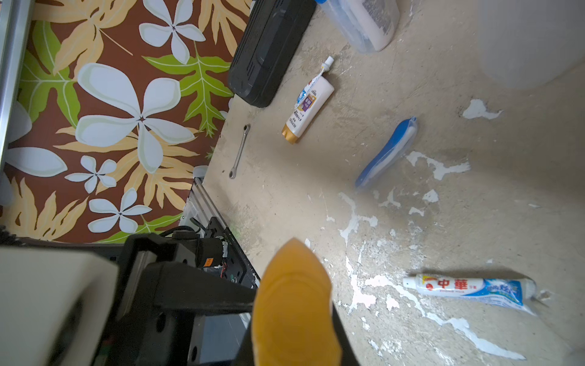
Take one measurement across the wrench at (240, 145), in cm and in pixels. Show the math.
Real span: about 13.9 cm
Opposite edges: (231, 178), (247, 124)
Span in pixels = sqrt((247 - 231)^2 + (178 - 124)^2) = 56 px
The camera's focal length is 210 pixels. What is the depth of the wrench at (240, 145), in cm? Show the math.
Distance from the camera = focal length * real span / span in pixels = 210 * 13.9 / 56 = 52.1 cm
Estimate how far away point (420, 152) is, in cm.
25.4
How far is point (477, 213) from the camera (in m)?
0.21
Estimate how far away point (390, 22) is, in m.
0.28
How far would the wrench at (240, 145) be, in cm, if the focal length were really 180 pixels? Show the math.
Distance from the camera = focal length * real span / span in pixels = 180 * 13.9 / 56 = 44.7 cm
